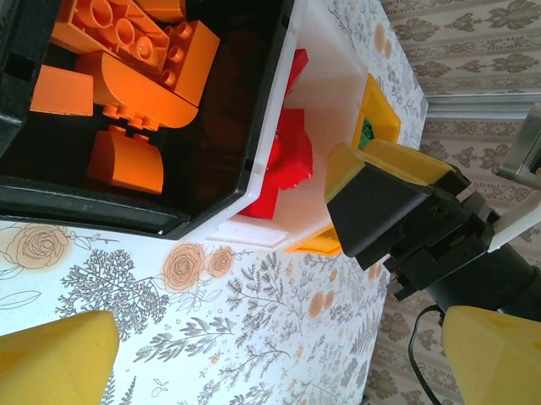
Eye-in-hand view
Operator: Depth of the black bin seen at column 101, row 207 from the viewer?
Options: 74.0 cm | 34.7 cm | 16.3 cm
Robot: 16.3 cm
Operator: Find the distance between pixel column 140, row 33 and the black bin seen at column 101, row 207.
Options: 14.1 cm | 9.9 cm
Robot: 9.9 cm
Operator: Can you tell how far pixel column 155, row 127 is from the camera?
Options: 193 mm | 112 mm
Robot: 193 mm
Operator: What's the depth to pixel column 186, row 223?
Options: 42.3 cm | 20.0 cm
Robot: 20.0 cm
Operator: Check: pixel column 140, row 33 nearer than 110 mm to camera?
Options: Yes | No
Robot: No
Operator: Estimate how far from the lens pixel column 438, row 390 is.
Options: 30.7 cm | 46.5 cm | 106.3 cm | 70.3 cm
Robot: 70.3 cm
